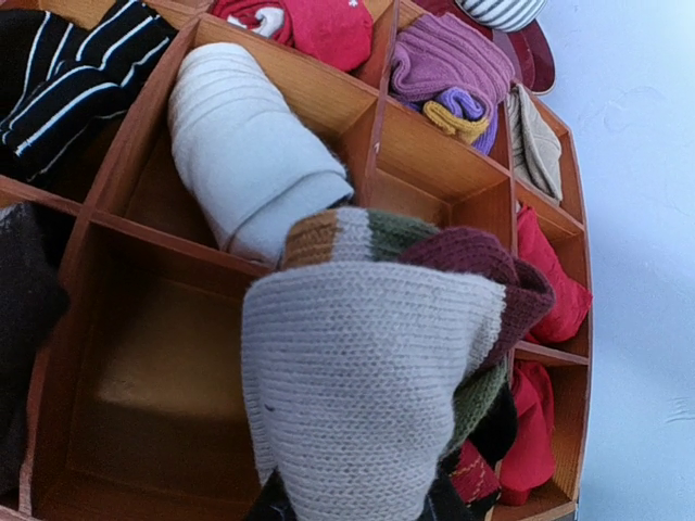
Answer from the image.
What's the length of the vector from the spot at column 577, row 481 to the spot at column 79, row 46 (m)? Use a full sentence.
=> A straight line from the spot at column 577, row 481 to the spot at column 79, row 46 would be 0.318 m long.
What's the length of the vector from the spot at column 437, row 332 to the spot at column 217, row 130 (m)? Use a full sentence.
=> A straight line from the spot at column 437, row 332 to the spot at column 217, row 130 would be 0.092 m long.
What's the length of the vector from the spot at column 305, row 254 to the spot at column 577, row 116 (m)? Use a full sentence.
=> A straight line from the spot at column 305, row 254 to the spot at column 577, row 116 would be 0.387 m long.
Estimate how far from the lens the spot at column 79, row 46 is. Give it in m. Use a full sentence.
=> The range from the camera to the spot at column 79, row 46 is 0.092 m.
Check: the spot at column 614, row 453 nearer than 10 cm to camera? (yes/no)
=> no
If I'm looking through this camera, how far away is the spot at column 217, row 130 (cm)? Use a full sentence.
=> The camera sees the spot at column 217, row 130 at a depth of 10.9 cm.
